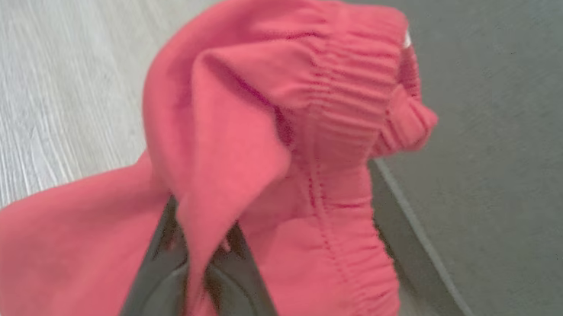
If you measured from the camera, would pixel (x=25, y=251) or pixel (x=561, y=225) be closer? pixel (x=25, y=251)
How far off is pixel (x=19, y=151) from whoever took this picture? No need to be exact. Don't use digits. thirty-five centimetres
Estimate the distance from the camera to pixel (x=466, y=93). No need to be exact. Don't use digits. thirty-two centimetres
How far is pixel (x=561, y=225) from pixel (x=562, y=87)? No need to be exact. Don't use digits. ten centimetres
